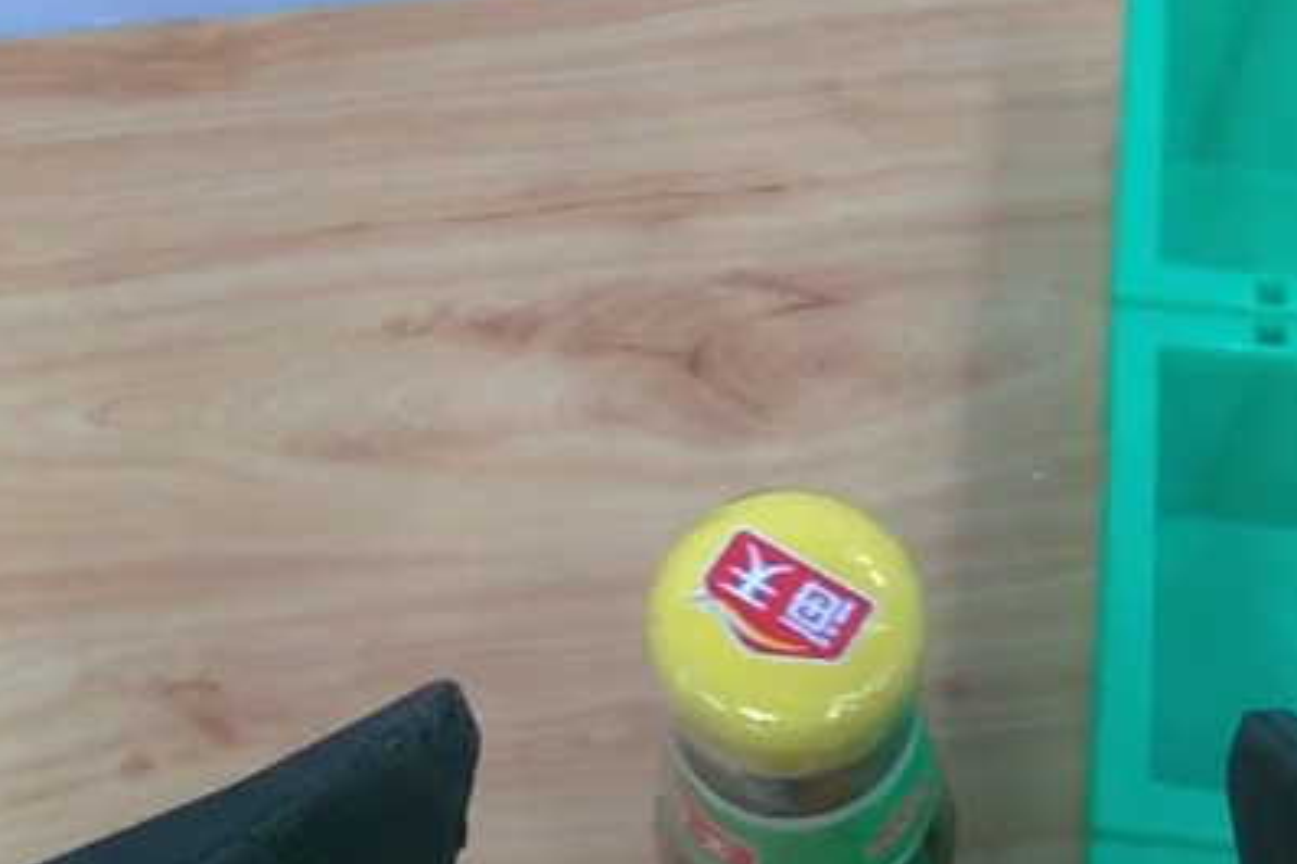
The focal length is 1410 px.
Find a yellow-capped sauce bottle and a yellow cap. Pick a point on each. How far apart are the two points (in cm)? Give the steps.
Yellow-capped sauce bottle: at (809, 819), depth ≈ 18.4 cm
Yellow cap: at (790, 630), depth ≈ 16.0 cm
Offset in the image plane ≈ 2.6 cm
Depth offset = 18.4 - 16.0 = 2.4 cm
Distance = √(offset in the image plane² + depth offset²) = √(2.6² + 2.4²) = 3.5 cm
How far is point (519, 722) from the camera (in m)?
0.353
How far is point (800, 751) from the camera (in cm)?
15.9
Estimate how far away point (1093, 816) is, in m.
0.264
